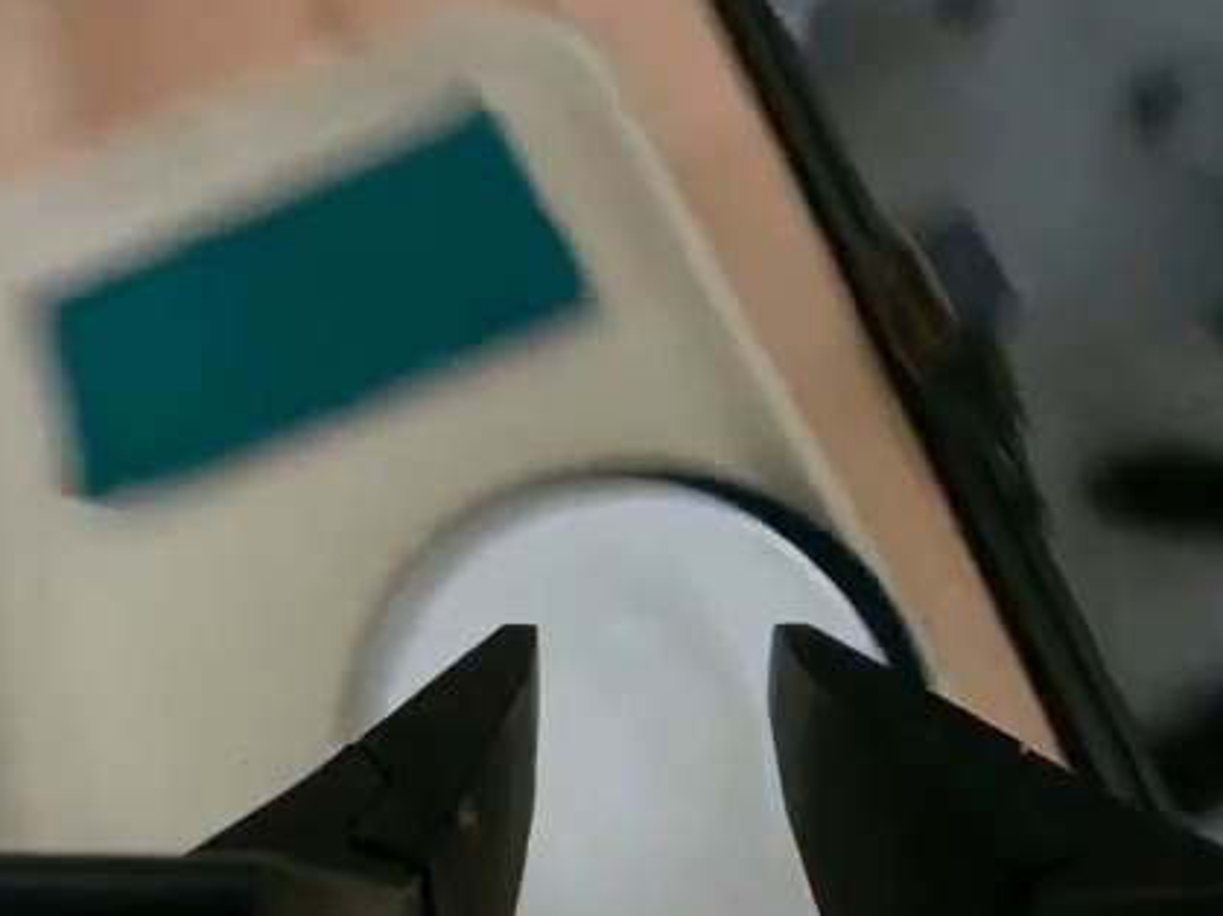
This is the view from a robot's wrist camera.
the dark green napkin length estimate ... 23.4 centimetres
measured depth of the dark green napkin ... 42.4 centimetres
